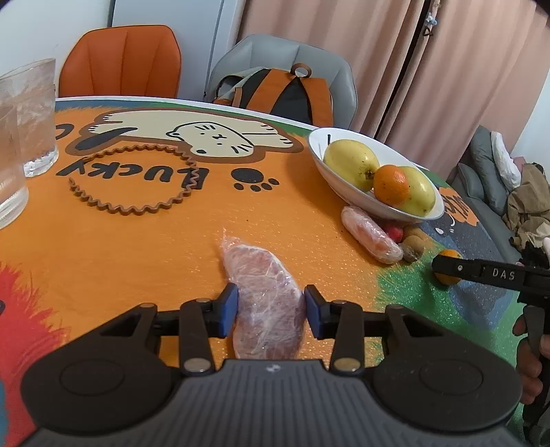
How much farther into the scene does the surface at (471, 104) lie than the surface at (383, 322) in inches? 45.8 inches
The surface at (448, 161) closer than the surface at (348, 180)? No
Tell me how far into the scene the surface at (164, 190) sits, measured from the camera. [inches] 9.0 inches
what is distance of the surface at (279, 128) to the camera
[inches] 16.1 inches
